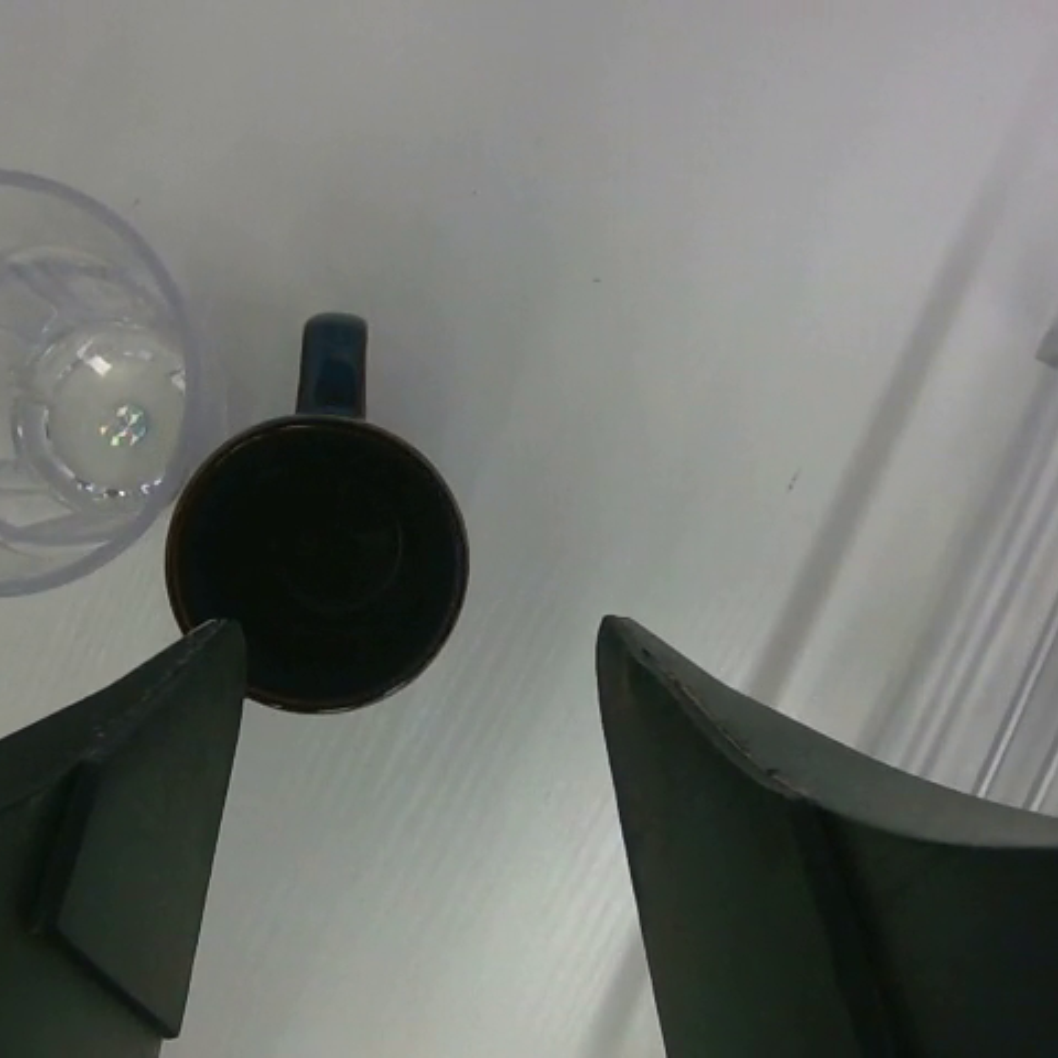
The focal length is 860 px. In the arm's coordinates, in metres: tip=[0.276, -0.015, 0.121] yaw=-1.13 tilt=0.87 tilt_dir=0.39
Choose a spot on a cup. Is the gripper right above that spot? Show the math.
Cup: at (316, 534)
Going straight down, the gripper lands at: (405, 611)
Error right in the picture ≈ -0.024 m
Error up in the picture ≈ 0.018 m
Picture right, in the arm's axes = (cos(yaw), sin(yaw)) = (cos(-1.13), sin(-1.13)) = (0.427, -0.904)
Picture up, in the arm's axes = (-sin(yaw), cos(yaw)) = (0.904, 0.427)
Move = error right × picture right + error up × picture up = -0.024 × (0.427, -0.904) + 0.018 × (0.904, 0.427) = (0.006, 0.029) m
New position = tip + move = (0.276, -0.015) + (0.006, 0.029) = (0.282, 0.014) m
Distance to move = √(0.006² + 0.029²) = 0.030 m
Lined up (within 0.02 m)? 0.030 ≥ 0.02, so no
